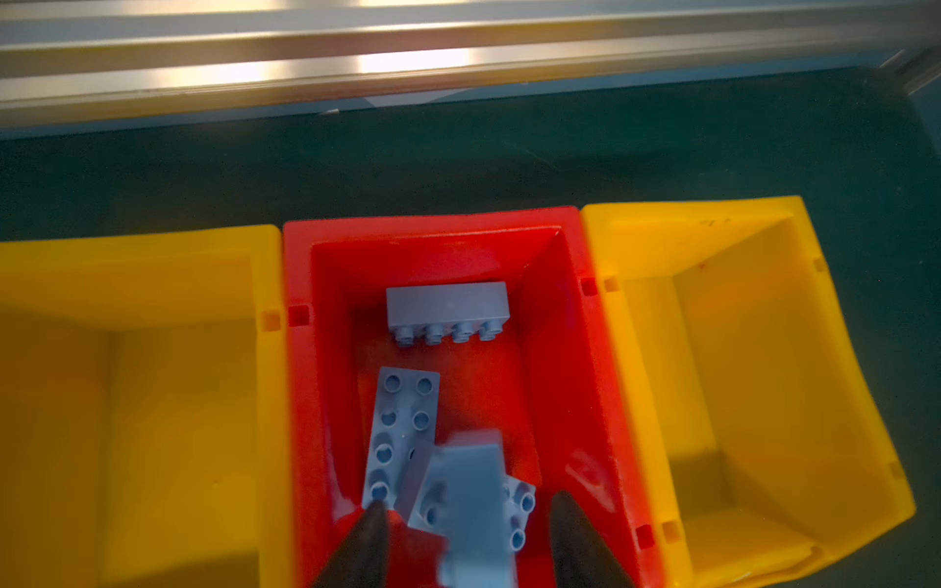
> Tool tip moves 0.04 m along its heading. Still short of the yellow bin at (776, 482) afterwards?
A. No
B. Yes
B
> what sideways move puts the gripper in line with the yellow bin at (776, 482)?
A. left by 0.16 m
B. right by 0.16 m
B
> How far does the hand have to reach forward to get level with the light blue lego at (458, 311)?
A. 0.14 m
B. 0.36 m
C. 0.23 m
D. 0.09 m
D
